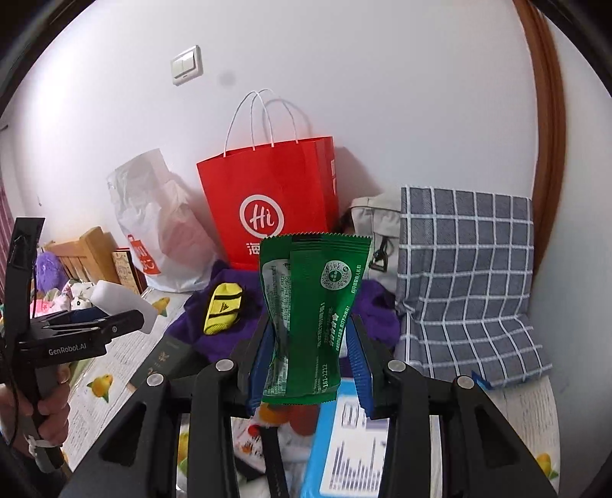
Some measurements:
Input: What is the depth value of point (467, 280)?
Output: 30.9 cm
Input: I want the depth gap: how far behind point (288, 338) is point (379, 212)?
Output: 26.5 cm
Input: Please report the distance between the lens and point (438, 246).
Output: 30.0 cm
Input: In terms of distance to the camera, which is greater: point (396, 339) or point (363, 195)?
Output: Point (363, 195)
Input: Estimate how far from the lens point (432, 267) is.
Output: 30.9 cm
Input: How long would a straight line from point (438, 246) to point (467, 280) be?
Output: 8.1 cm
